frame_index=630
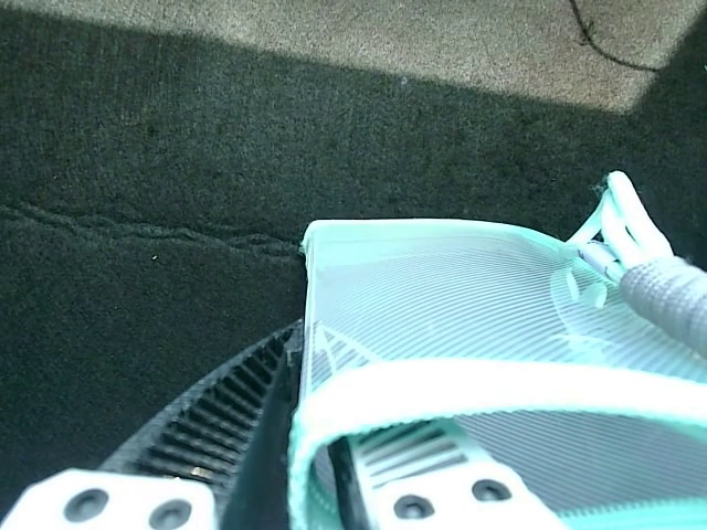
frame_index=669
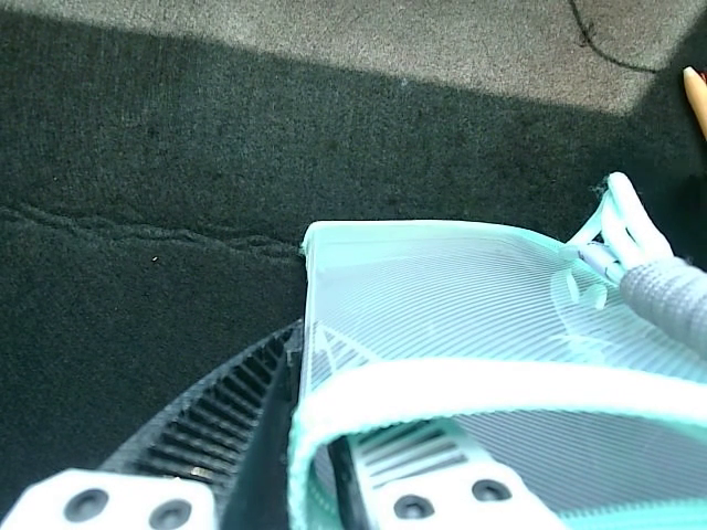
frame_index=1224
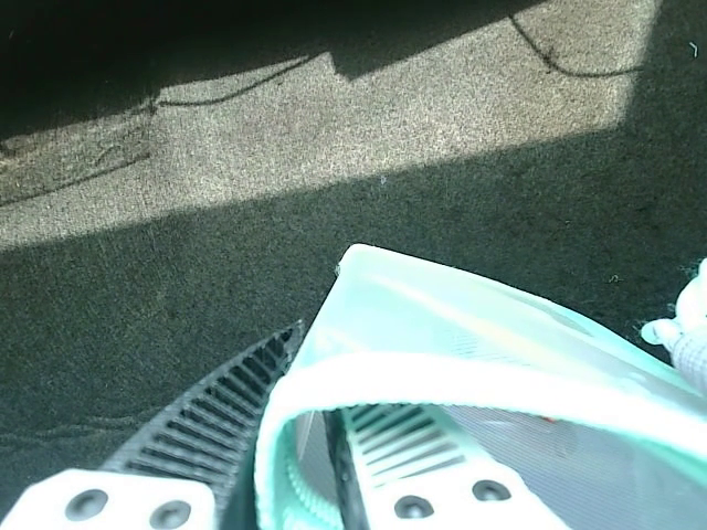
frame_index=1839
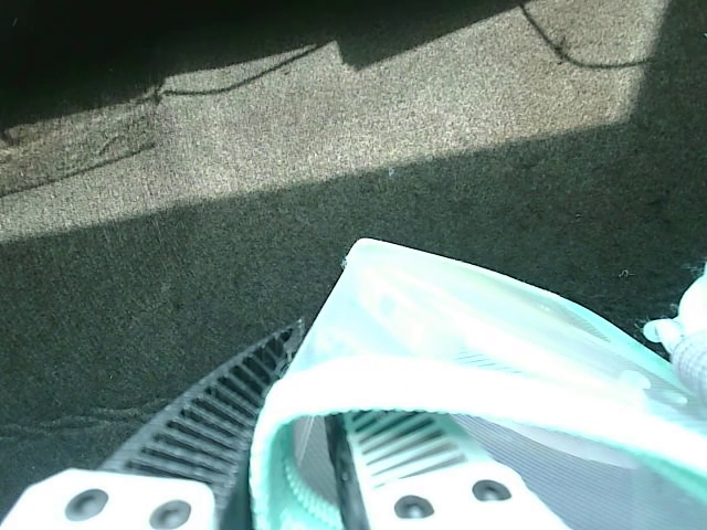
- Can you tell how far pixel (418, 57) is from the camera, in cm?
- about 24.0 centimeters
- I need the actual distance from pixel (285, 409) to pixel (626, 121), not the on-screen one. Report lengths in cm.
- about 21.7 centimeters
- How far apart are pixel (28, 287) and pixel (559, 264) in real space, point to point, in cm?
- about 28.2 centimeters
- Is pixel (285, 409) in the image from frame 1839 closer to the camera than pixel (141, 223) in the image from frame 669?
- yes
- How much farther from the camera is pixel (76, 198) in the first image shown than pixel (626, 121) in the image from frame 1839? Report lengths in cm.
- 3.9 centimeters
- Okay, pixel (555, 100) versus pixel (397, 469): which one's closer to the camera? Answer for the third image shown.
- pixel (397, 469)
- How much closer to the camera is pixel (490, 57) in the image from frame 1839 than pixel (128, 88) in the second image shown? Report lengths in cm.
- 3.7 centimeters
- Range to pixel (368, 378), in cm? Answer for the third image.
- about 8.8 centimeters
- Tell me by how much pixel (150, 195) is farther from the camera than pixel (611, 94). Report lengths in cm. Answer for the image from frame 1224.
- about 3.9 centimeters
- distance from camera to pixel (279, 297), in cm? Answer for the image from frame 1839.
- about 25.9 centimeters
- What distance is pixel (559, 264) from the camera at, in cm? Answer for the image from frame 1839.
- about 24.0 centimeters
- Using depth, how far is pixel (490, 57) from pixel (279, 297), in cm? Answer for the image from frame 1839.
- about 15.5 centimeters
